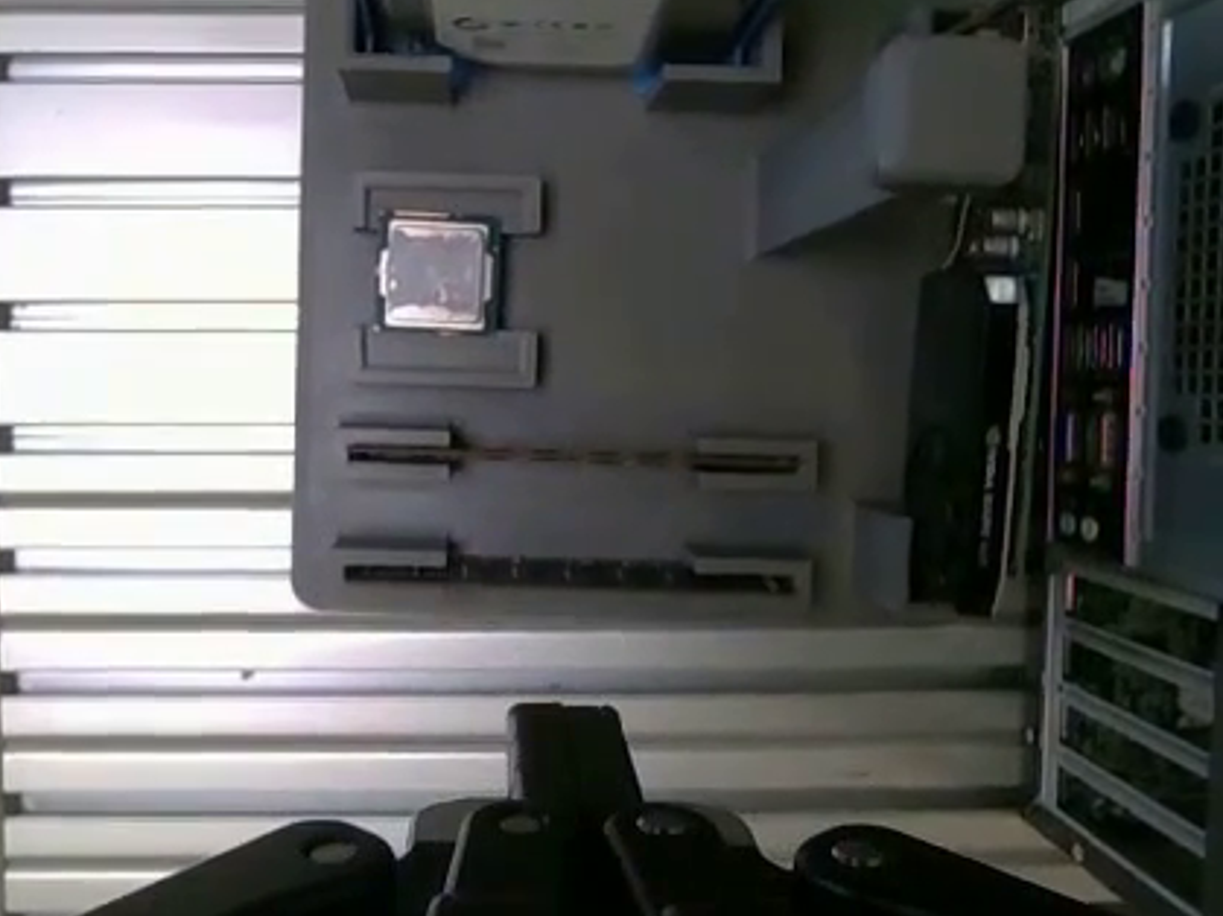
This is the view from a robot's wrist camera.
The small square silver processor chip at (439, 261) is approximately 3.5 cm in width.
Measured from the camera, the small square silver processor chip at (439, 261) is 34.9 cm away.
